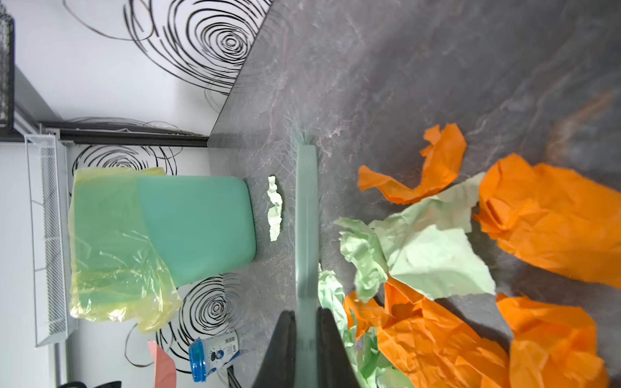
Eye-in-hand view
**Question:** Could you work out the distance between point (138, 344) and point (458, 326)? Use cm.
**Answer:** approx. 81.3 cm

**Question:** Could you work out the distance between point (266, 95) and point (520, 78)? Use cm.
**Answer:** approx. 32.6 cm

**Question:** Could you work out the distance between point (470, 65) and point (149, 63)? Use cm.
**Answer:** approx. 59.0 cm

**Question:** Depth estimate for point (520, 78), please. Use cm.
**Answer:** approx. 12.5 cm

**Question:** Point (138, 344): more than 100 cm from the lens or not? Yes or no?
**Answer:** no

